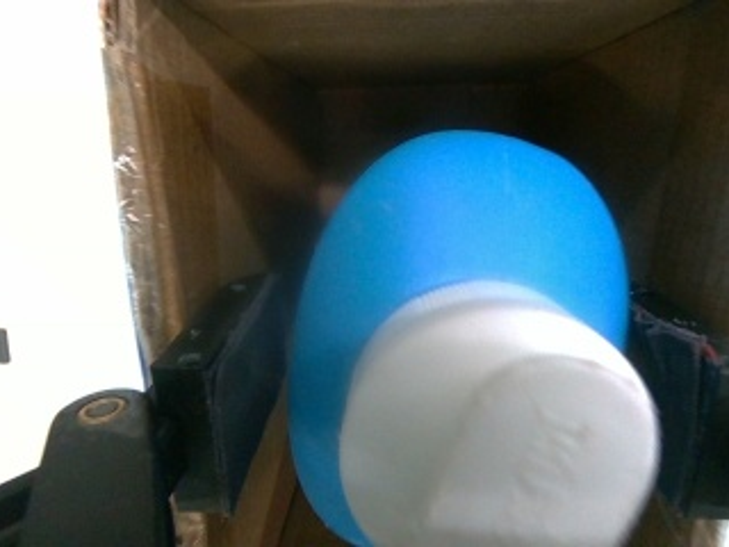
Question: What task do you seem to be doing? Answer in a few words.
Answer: Moving a bottle into or out of a box

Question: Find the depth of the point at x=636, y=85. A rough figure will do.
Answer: Roughly 0.10 meters from the viewpoint.

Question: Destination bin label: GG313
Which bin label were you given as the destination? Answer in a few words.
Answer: Bin GG313

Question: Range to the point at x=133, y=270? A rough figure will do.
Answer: Looks like 0.08 meters.

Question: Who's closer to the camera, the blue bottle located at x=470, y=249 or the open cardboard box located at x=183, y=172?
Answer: The blue bottle is closer.

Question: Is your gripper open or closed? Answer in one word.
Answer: Open

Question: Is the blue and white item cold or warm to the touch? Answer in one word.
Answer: Unknown

